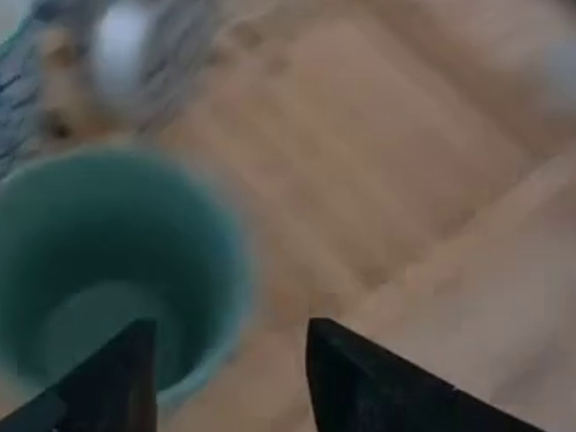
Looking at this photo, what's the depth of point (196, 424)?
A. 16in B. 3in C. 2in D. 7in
A.
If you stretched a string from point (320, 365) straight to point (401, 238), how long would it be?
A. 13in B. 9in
B.
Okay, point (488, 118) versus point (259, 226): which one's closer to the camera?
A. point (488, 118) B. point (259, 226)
B.
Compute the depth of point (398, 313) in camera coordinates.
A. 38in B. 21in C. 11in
C.
